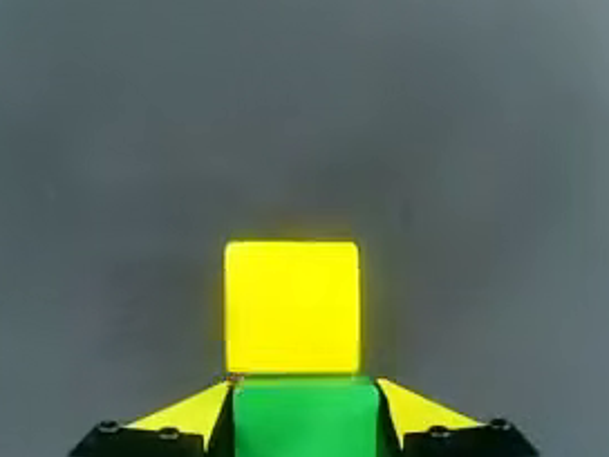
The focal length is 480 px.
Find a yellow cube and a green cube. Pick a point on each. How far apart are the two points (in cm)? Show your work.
Yellow cube: pixel (294, 290), depth ≈ 10.6 cm
Green cube: pixel (303, 433), depth ≈ 9.6 cm
Difference in the image plane ≈ 3.1 cm
Depth difference = 10.6 - 9.6 = 1.0 cm
Straight-line distance = sqrt(difference in the image plane^2 + depth difference^2) = sqrt(3.1^2 + 1.0^2) = 3.3 cm
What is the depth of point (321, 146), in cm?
14.1
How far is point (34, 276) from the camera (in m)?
0.12
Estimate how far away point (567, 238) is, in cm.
14.7
